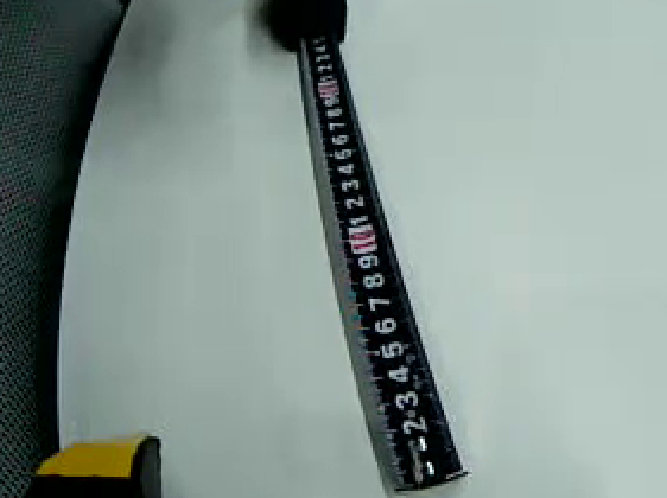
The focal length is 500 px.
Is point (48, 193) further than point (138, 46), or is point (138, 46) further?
point (138, 46)

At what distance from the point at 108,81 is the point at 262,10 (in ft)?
0.40

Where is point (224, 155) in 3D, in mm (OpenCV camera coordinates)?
(-60, -49, 263)

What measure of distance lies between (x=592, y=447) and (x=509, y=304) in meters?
0.07

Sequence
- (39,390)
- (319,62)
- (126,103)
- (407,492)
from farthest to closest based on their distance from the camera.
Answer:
(126,103) → (319,62) → (39,390) → (407,492)

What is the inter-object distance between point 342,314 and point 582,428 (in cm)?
10.6

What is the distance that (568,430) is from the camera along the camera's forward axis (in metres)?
0.17

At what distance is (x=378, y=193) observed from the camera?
219mm

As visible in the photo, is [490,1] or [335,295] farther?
[490,1]

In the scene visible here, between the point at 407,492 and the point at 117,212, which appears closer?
the point at 407,492

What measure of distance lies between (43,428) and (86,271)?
0.09 meters

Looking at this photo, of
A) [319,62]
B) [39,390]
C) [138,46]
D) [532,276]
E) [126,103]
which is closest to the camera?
[532,276]

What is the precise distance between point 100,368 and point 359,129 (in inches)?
6.61

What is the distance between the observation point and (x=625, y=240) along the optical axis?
20.2 centimetres

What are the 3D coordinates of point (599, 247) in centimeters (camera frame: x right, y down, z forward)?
(11.8, 0.1, 20.3)

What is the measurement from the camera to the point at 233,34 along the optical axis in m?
0.32

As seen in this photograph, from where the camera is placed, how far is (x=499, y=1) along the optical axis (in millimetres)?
308

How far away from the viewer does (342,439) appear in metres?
0.18

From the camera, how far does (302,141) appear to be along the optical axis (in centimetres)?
26.0

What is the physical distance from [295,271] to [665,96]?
23.7cm

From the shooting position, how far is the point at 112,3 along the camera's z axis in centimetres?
37.2

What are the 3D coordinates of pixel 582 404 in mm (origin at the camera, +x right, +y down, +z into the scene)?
(93, 62, 170)

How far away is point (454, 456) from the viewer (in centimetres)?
15.6
